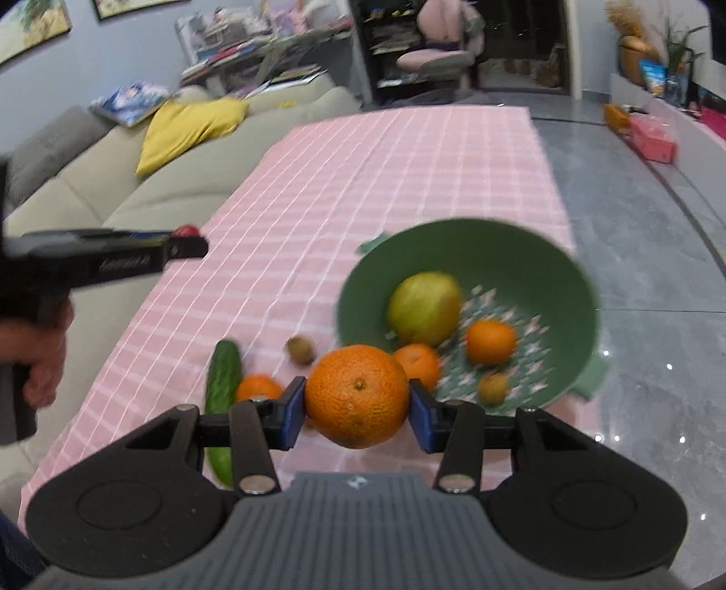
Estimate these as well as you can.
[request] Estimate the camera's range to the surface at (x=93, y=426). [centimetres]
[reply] ~33.4 centimeters
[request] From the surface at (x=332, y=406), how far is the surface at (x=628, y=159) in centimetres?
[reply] ~192.7 centimeters
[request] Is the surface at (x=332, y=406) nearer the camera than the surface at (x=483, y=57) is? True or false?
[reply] True
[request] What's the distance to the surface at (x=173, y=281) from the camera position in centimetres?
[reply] ~50.6 centimeters
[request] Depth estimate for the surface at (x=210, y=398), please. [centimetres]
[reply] ~28.2 centimeters
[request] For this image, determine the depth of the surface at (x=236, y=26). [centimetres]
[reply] ~150.0 centimeters
